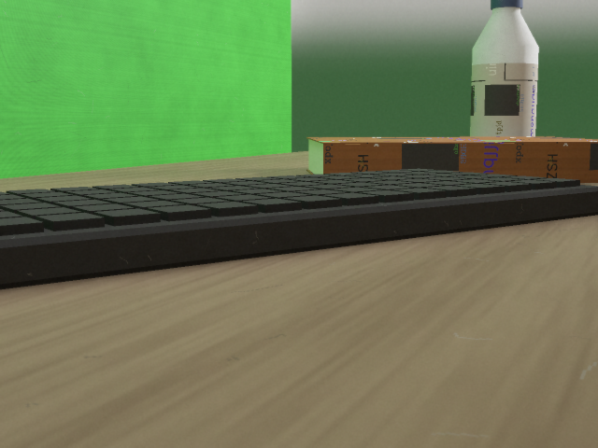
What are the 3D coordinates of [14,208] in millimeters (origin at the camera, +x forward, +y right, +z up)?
(270, -97, 5)

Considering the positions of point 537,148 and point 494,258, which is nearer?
point 494,258

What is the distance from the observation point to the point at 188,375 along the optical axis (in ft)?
0.48

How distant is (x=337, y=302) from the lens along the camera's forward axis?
0.675 ft

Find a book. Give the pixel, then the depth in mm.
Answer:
[459, 155], 571 mm

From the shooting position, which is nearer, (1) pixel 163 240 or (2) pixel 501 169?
(1) pixel 163 240

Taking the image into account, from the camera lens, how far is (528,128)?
75.4 centimetres

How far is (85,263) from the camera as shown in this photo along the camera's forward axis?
234 mm

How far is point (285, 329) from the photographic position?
180 mm

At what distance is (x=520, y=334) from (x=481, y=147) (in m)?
0.41

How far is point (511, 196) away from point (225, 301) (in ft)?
0.60

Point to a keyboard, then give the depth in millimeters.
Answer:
[259,218], 271 millimeters

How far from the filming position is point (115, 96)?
2.782 feet

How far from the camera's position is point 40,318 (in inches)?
7.47

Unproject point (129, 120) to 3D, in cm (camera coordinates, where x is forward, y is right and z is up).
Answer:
(87.2, -18.6, 11.3)

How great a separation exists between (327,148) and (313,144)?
10.5 centimetres

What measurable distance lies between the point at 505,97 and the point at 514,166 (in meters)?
0.19

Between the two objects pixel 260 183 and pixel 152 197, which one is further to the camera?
pixel 260 183

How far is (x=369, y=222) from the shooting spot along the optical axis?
0.980 ft
